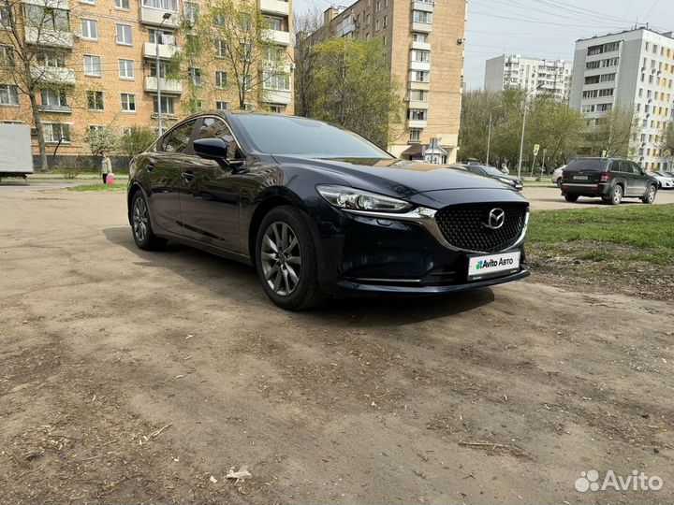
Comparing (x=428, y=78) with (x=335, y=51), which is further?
(x=428, y=78)

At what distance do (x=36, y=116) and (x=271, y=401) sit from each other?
128ft

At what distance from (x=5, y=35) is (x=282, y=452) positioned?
45.4 m

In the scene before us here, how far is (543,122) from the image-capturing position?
52969mm

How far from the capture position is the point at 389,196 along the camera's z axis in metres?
3.39

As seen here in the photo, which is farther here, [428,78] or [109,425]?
[428,78]

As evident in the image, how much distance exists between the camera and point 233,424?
7.54 ft

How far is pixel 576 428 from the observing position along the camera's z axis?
7.57ft

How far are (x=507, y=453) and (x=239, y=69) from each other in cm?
3998

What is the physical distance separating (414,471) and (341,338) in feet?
4.74

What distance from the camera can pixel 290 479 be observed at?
1.92 m

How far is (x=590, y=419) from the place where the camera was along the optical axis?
94.0 inches

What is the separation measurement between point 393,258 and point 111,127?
44.6 meters

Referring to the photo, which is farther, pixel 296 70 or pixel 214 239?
pixel 296 70

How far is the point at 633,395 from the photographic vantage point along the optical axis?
2.64 m

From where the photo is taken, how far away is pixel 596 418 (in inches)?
94.4

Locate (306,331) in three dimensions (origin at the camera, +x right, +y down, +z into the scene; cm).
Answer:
(-21, 54, 347)

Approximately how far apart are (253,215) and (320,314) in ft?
3.28

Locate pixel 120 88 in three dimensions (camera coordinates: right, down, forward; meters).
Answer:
(-18.27, -13.85, 42.97)

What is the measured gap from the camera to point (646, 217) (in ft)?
33.6

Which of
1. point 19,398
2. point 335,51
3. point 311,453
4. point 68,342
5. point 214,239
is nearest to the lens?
point 311,453

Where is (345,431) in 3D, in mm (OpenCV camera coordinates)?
(39, 792, 2252)

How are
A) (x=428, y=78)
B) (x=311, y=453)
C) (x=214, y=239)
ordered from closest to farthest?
(x=311, y=453)
(x=214, y=239)
(x=428, y=78)
